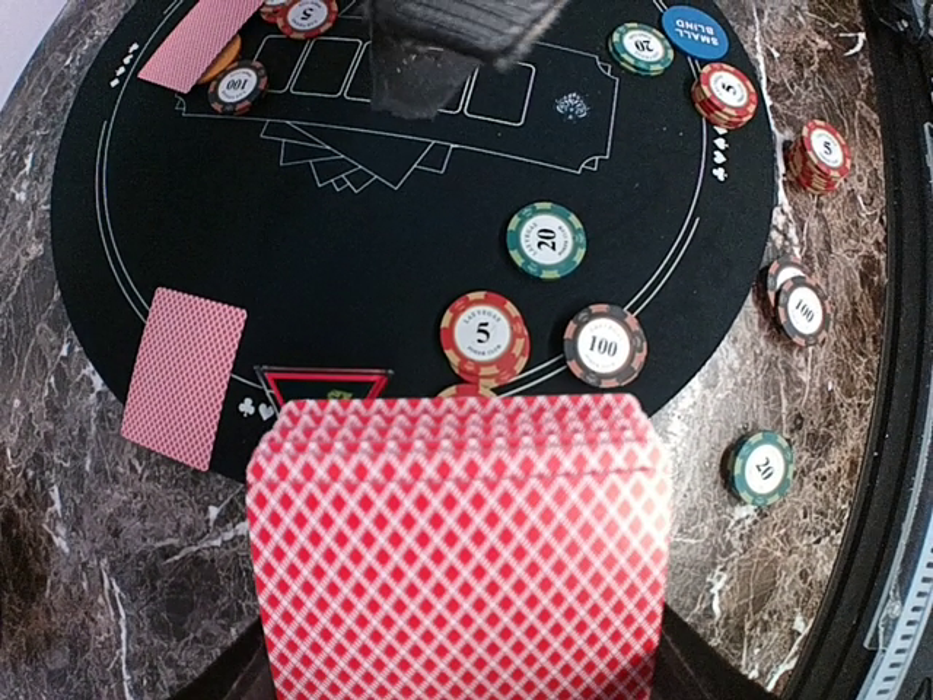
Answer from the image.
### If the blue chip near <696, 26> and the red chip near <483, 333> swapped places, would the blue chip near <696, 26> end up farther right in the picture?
no

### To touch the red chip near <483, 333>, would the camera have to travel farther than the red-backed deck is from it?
yes

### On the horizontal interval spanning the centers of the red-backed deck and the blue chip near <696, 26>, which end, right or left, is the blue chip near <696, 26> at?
right

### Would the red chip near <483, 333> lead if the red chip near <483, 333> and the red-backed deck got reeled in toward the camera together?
no

